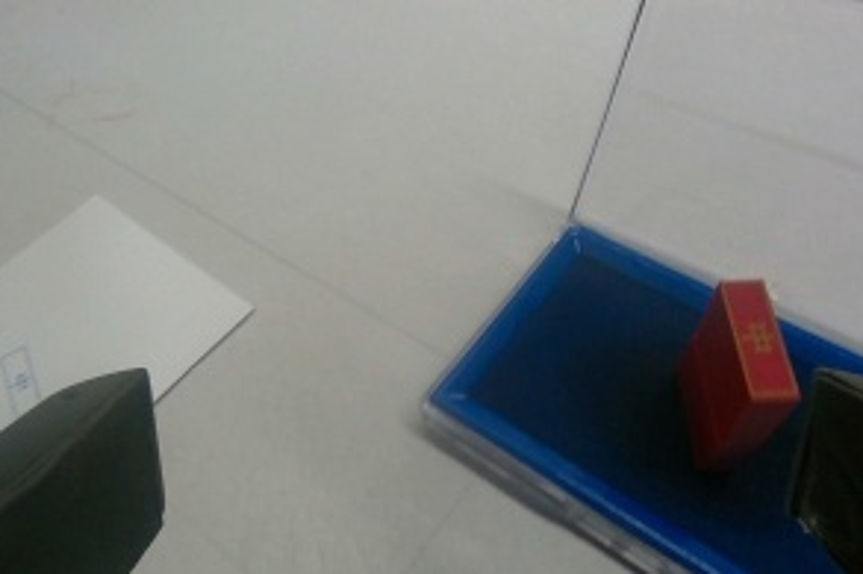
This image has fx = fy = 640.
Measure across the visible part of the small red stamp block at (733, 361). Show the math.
Physical size: about 4.2 cm
Opposite edges: (717, 285), (752, 452)
Size in pixels = sqrt((752 - 717)^2 + (452 - 285)^2) = 171 px
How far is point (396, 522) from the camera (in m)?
0.189
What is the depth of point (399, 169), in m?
0.267
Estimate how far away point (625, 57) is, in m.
0.287
